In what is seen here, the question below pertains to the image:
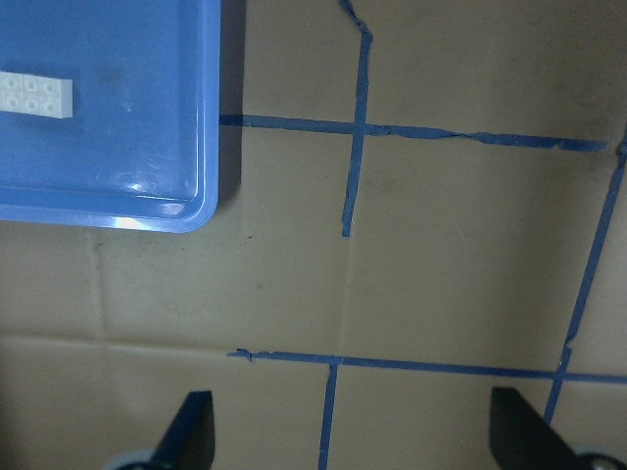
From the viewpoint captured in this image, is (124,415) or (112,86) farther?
(124,415)

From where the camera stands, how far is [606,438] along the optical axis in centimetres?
50.3

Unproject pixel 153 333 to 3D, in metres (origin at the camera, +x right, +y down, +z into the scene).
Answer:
(-0.170, 0.103, 0.477)

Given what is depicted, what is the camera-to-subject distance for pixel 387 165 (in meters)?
0.41

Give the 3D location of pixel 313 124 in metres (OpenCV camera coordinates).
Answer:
(-0.001, -0.098, 0.403)

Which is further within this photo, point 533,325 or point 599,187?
point 533,325

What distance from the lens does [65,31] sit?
38.6cm

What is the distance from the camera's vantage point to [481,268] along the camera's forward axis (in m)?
0.44

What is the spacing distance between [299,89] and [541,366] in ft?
1.22

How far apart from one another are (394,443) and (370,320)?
0.16 metres

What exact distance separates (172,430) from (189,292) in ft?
1.15

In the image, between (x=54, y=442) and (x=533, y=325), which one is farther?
(x=54, y=442)

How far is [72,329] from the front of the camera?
47.8cm

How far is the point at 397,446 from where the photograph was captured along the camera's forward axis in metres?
0.51

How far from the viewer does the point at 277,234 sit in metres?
0.44

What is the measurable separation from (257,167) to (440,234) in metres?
0.18

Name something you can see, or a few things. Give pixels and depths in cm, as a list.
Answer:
- blocks (35,96): 38.4 cm

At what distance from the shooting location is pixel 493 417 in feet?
0.47
